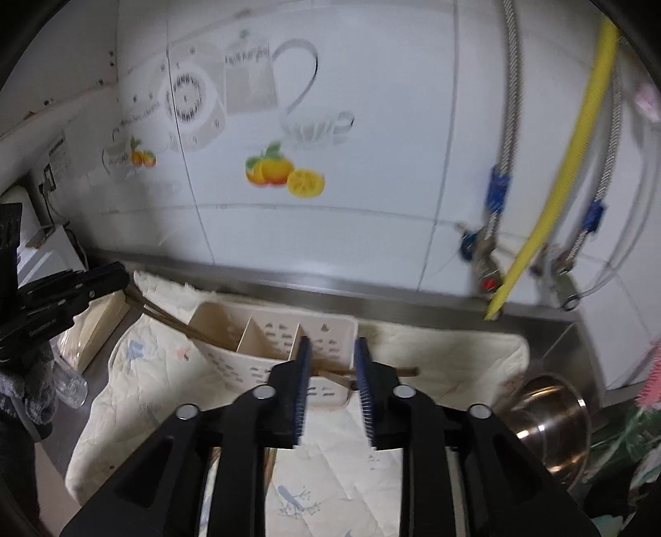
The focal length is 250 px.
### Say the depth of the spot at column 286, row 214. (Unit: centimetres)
approximately 31.5 centimetres

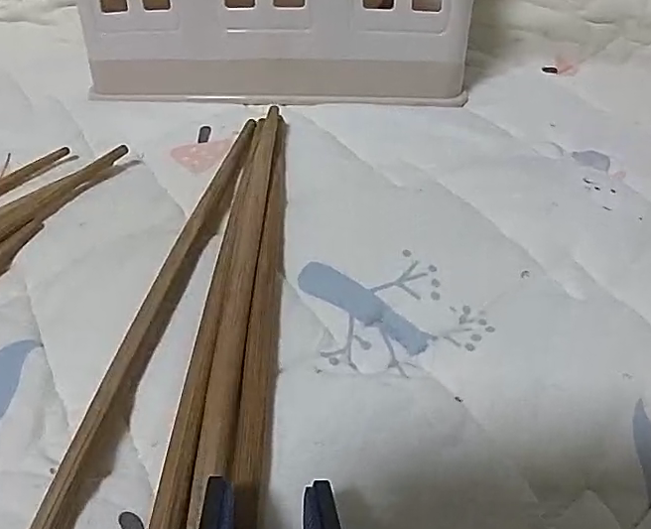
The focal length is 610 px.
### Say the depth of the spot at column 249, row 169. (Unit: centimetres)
approximately 23.2 centimetres

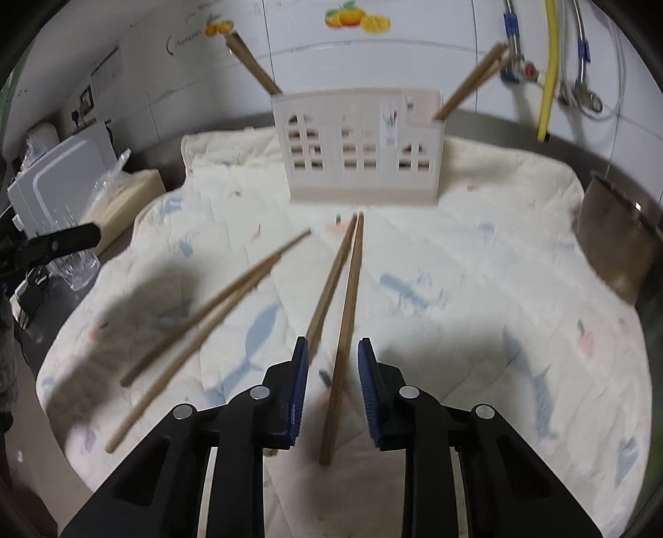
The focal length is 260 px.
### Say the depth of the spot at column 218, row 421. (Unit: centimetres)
approximately 6.2 centimetres

